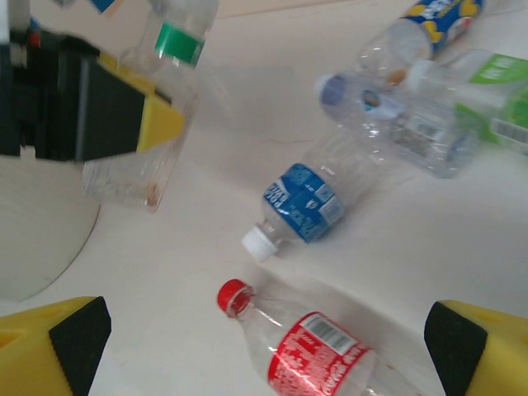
How far to the side of the end effector does the green cap seen at (178, 42) lie (cm)? Answer in JSON. Count left as positive.
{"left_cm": 5.8}
Should the arm shift up or down, in the image from its camera, to be aimed at the red-labelled bottle seen at (320, 353)? Answer in JSON.
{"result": "down"}
Figure out whether the red-labelled bottle seen at (320, 353) lies left or right of the hand. Answer in JSON.
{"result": "right"}
For the green cap seen at (178, 42), give the up-or-down offset from the gripper's boresight in the wrist image. I need it in cm. Answer in JSON. Count down as positive.
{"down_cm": -6.8}
Find the distance between the green cap seen at (178, 42) and the camera. I need it in cm. Answer in JSON.
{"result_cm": 21.3}
How far is the red-labelled bottle seen at (320, 353) from where the picture was taken (cm)? Answer in JSON.
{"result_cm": 20.0}
